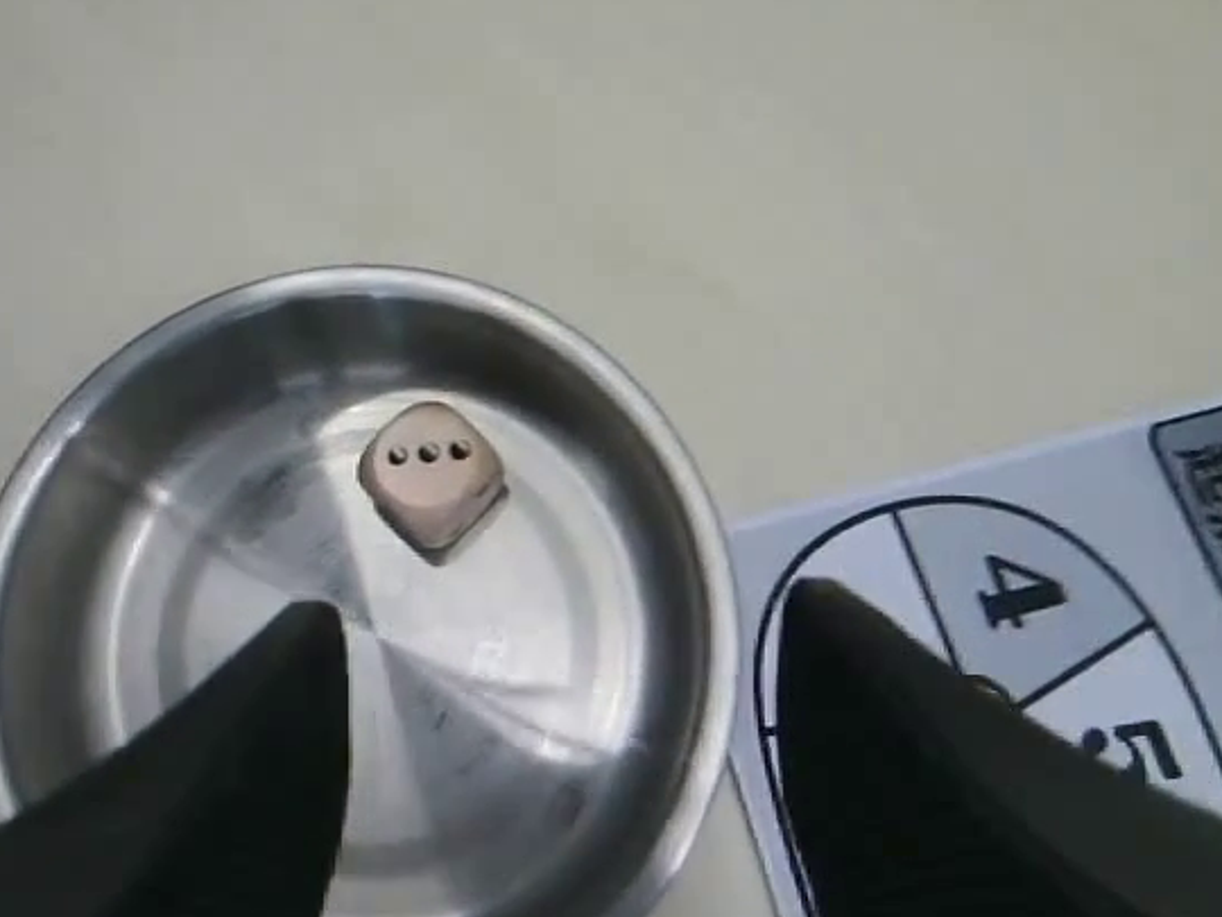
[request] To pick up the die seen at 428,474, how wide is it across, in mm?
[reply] 37 mm
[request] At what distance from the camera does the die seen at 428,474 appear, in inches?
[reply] 11 in
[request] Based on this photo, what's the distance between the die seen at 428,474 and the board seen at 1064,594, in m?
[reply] 0.18 m
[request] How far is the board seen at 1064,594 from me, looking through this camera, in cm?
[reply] 30 cm
